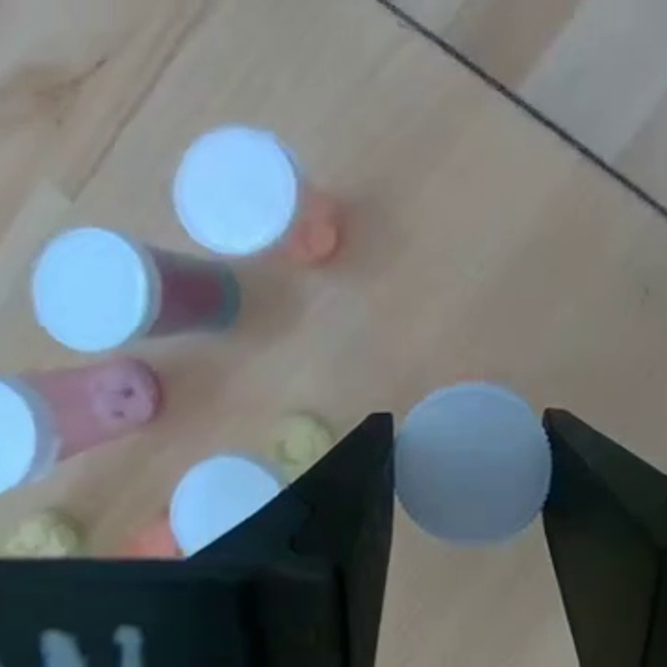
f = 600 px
1. How far does the held bottle at x=473, y=462 lie from the point of view of this shot in cm? A rough figure will do.
9 cm
